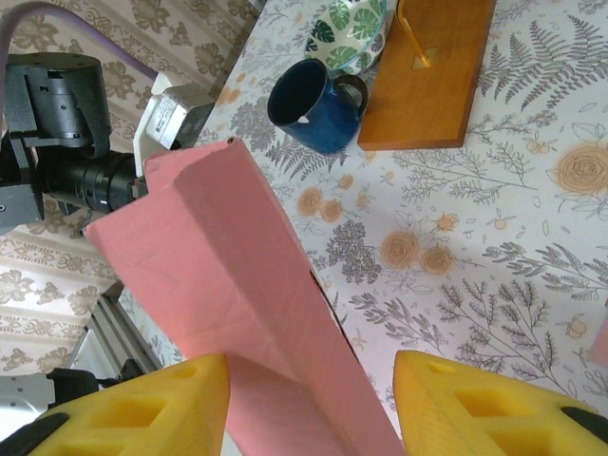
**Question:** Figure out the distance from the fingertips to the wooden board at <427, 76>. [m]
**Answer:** ~0.396 m

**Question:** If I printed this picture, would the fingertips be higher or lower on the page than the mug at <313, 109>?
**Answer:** lower

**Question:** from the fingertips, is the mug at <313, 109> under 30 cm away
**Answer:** no

